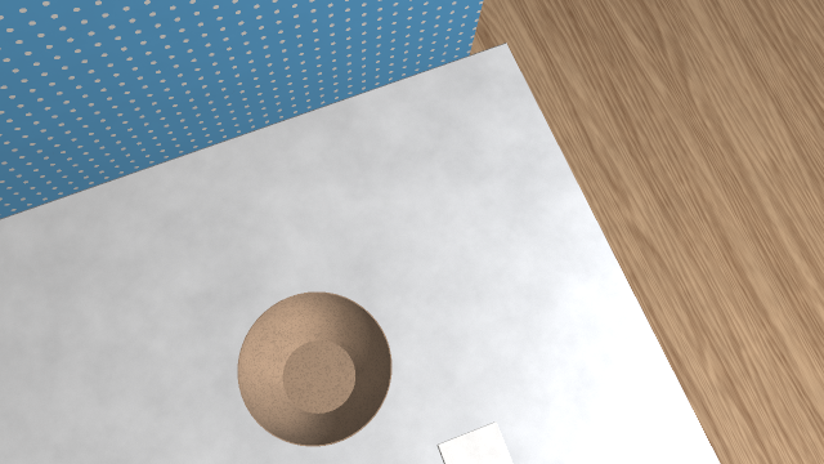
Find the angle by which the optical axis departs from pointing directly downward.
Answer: 18°
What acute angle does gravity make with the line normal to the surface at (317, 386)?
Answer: 0°
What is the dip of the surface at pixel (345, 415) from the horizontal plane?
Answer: 49°
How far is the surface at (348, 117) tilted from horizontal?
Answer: 0°
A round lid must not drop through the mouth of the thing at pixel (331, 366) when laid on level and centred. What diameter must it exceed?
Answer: 5.2 inches
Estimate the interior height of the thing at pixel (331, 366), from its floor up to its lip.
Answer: 2.6 inches
